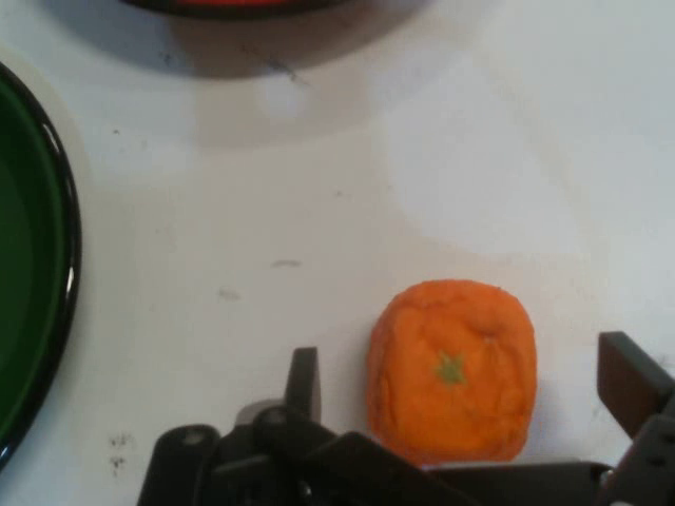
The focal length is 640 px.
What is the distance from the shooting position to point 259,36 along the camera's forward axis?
0.891ft

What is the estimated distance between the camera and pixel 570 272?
23.8cm

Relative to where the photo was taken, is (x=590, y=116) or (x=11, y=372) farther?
(x=590, y=116)

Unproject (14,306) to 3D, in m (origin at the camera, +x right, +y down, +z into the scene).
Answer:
(-0.121, 0.020, 0.242)

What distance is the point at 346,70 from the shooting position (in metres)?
0.265

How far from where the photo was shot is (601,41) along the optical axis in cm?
26.3

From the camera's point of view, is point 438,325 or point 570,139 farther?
point 570,139

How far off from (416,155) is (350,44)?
57 millimetres

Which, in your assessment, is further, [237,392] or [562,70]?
[562,70]

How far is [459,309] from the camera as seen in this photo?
0.584ft

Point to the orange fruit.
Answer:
(454,370)

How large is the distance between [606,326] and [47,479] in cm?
20.7

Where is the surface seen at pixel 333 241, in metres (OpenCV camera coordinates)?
(-0.002, -0.004, 0.246)

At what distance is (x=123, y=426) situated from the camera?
232 millimetres

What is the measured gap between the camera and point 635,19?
0.869 feet

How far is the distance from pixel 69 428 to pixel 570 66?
0.238m

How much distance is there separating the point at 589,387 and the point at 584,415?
0.010 meters

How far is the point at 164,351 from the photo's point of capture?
0.782 ft
